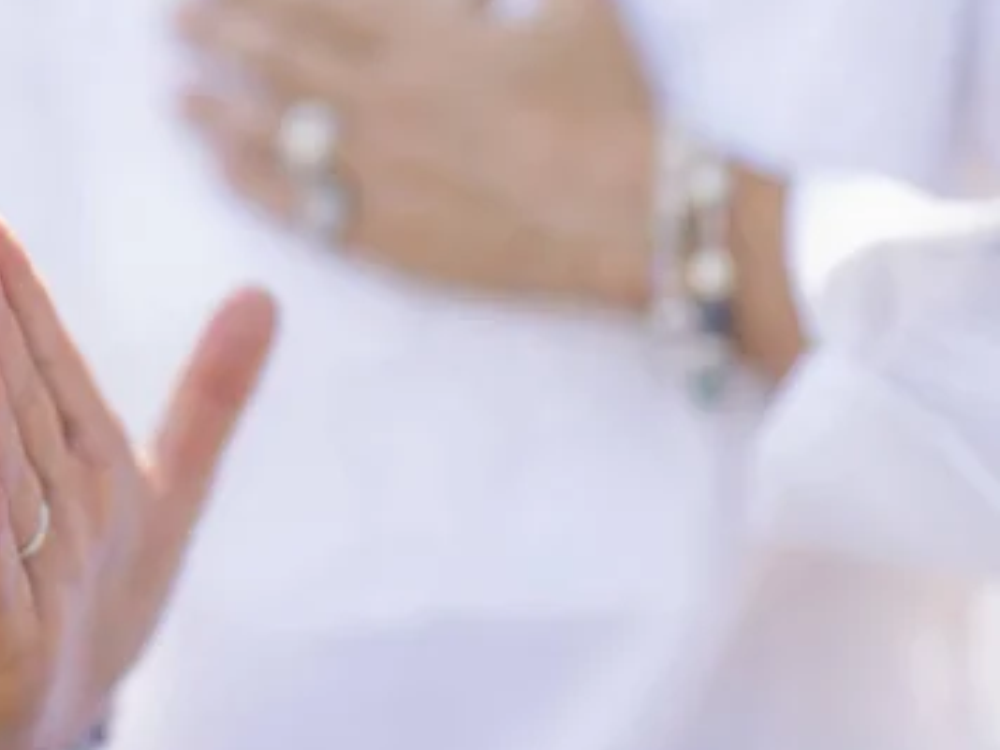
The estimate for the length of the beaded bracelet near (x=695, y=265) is 0.066 metres.
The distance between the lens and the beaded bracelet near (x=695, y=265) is 0.822 metres.
